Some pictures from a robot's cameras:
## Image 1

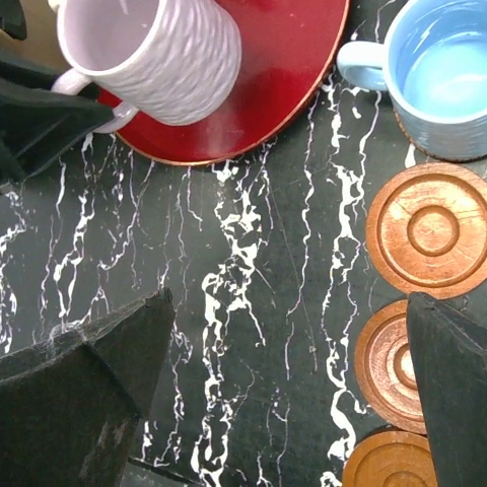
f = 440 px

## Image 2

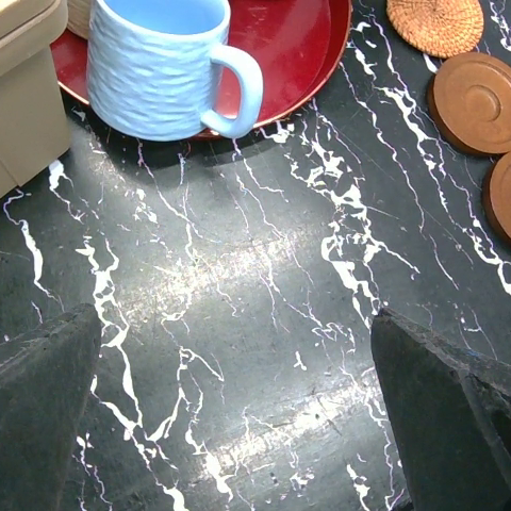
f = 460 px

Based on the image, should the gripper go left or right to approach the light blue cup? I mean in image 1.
right

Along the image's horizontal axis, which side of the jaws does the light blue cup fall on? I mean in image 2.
left

